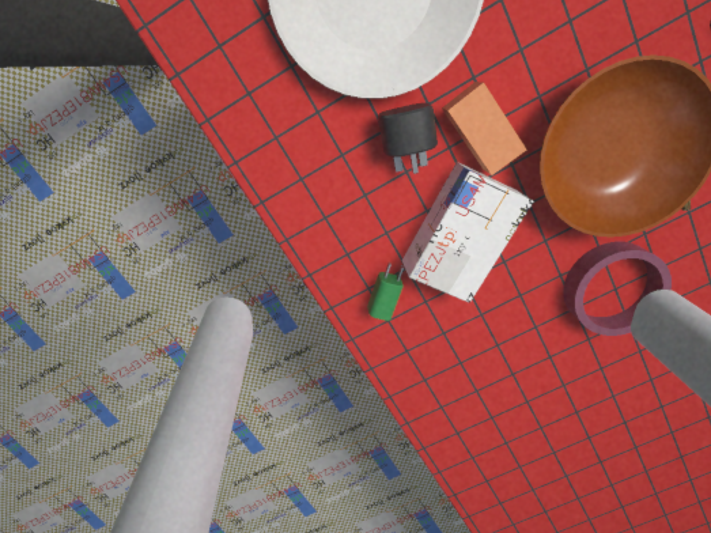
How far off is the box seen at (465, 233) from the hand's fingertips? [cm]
approx. 30.8 cm
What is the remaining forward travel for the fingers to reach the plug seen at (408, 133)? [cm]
approx. 28.1 cm
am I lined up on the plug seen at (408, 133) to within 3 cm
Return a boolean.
false
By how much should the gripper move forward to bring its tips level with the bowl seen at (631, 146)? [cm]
approx. 32.0 cm
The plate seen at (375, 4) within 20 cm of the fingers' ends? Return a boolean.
false
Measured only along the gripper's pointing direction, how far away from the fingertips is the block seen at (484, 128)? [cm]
approx. 30.2 cm
